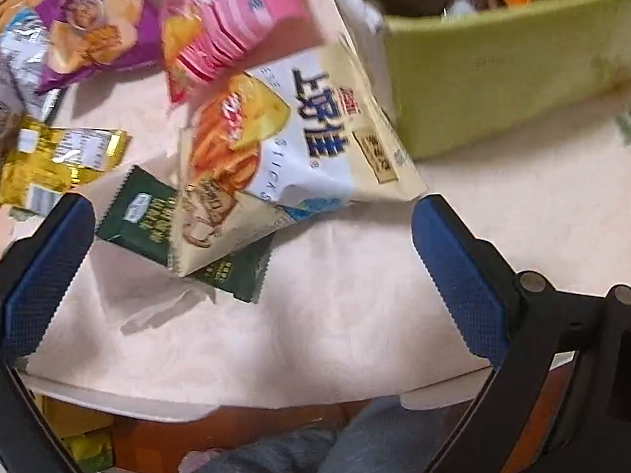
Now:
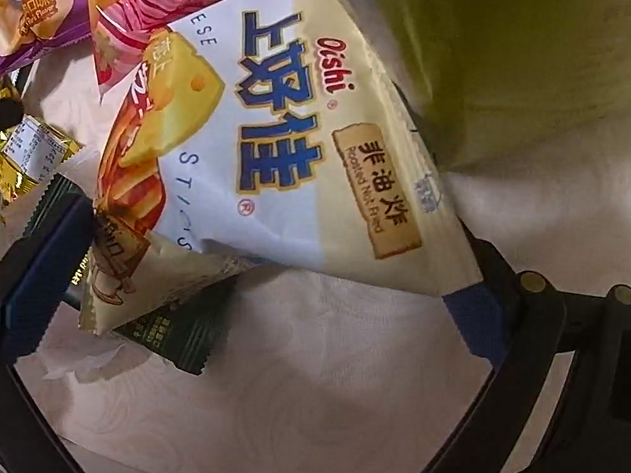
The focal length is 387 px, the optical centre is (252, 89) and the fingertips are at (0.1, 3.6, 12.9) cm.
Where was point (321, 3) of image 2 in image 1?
[337, 68]
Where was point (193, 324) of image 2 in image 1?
[248, 264]
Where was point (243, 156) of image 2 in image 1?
[308, 142]
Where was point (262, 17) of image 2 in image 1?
[304, 74]
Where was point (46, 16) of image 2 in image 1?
[109, 46]
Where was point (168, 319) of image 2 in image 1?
[230, 262]
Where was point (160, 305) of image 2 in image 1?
[230, 250]
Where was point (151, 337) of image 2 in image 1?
[218, 276]
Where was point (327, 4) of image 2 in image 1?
[341, 69]
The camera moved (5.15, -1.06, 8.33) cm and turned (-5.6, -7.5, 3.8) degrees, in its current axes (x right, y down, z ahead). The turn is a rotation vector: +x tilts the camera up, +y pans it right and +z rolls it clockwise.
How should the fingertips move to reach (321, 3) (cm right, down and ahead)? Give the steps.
In image 1: (337, 68)
Lens distortion: small
Without the rotation = (337, 68) rotated by (5.6, 7.5, -3.8) degrees = (390, 21)
Shift in x = 390 - 321 = 69 px
Pixels from centre = 390 - 252 = 138 px
Depth = (focal length * move right - pixels from centre * move ahead) / shift = (387 * 5.15 - 138 * 8.33) / 69 = (1993.05 - 1149.54) / 69 = 843.51 / 69 = 12.2 cm
Right of the camera = (x - centre x) * depth / focal length = (321 - 252) * 12.2 / 387 = 2.2 cm
Down from the camera = (y - centre y) * depth / focal length = (3 - 89) * 12.2 / 387 = -2.7 cm
Offset = (right, down, depth) - fingertips = (2.2, -2.7, 12.2) - (0.1, 3.6, 12.9) = (2.1, -6.3, -0.7) cm
If I closed now, would that point be between the fingertips? no
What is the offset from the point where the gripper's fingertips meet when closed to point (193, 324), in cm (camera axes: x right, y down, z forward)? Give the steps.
In image 1: (248, 264)
Lens distortion: large, but it mostly cancels out here
Without the rotation = (248, 264) rotated by (5.6, 7.5, -3.8) degrees = (308, 220)
Shift in x = 308 - 193 = 115 px
Pixels from centre = 308 - 252 = 56 px
Depth = (focal length * move right - pixels from centre * move ahead) / shift = (387 * 5.15 - 56 * 8.33) / 115 = (1993.05 - 466.48) / 115 = 1526.57 / 115 = 13.3 cm
Right of the camera ≈ -2.4 cm
Down from the camera ≈ 9.4 cm
Offset = (right, down, depth) - fingertips = (-2.4, 9.4, 13.3) - (0.1, 3.6, 12.9) = (-2.5, 5.8, 0.4) cm
If I closed now, would that point be between the fingertips? no
